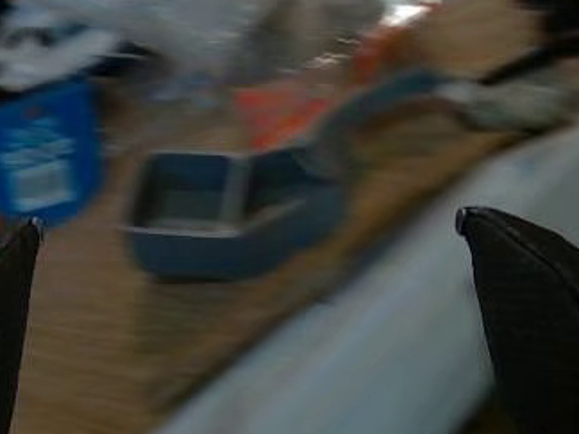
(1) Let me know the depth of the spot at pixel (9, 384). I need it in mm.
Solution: 92 mm
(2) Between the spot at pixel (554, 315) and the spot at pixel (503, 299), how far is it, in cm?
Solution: 1.4 cm
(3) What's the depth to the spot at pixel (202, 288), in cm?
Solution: 32.4 cm
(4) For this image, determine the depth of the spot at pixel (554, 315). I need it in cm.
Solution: 9.0 cm
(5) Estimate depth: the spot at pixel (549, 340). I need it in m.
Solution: 0.091 m
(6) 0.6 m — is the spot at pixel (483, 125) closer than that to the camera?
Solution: yes
